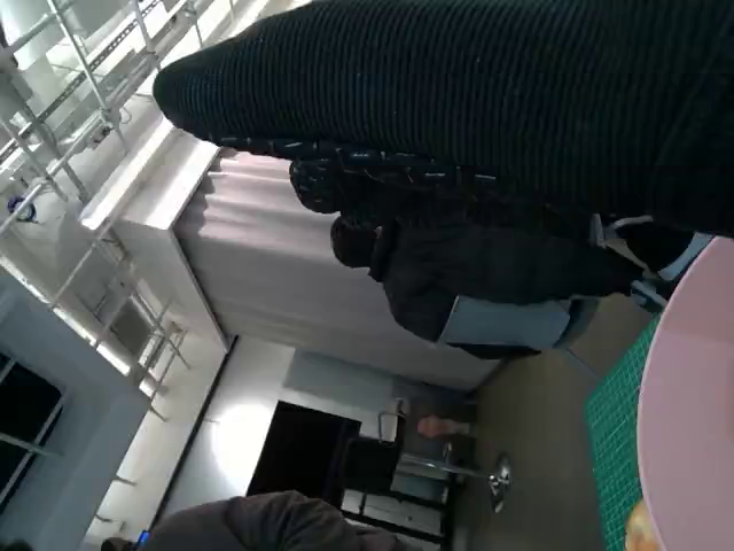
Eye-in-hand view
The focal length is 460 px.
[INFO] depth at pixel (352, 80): 2.6 inches
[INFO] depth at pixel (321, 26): 2.6 inches
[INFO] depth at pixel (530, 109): 2.3 inches
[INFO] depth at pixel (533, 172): 2.4 inches
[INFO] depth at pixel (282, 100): 2.8 inches
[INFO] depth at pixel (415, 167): 2.7 inches
